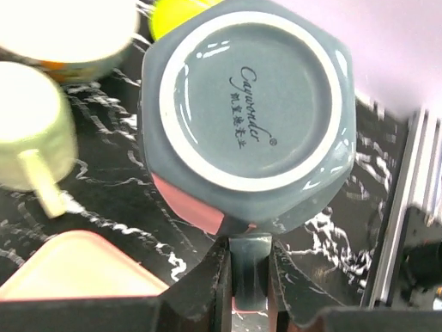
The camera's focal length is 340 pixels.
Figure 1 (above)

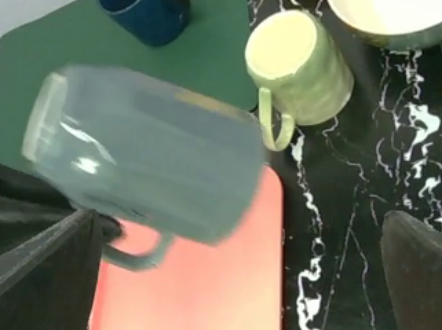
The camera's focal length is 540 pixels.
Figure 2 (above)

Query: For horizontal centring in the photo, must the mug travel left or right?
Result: left
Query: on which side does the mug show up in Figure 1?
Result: left
